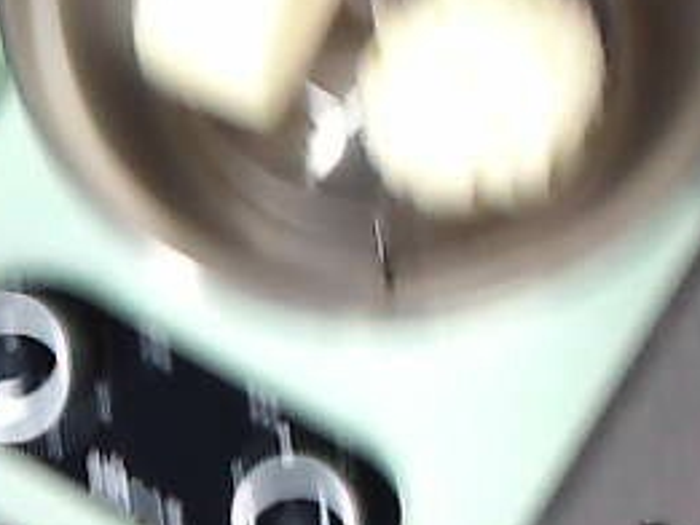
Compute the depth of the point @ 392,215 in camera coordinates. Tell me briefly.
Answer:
The depth is 26.3 centimeters.
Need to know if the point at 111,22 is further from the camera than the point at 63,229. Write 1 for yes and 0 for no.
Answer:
0
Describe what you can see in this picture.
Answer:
A blurry close view shows a mint-green appliance with a round metallic container holding two pale pieces, and a black panel with two round knobs.
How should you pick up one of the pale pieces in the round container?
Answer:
Grip it gently by its sides.
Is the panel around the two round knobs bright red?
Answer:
No, the panel around the knobs is black.
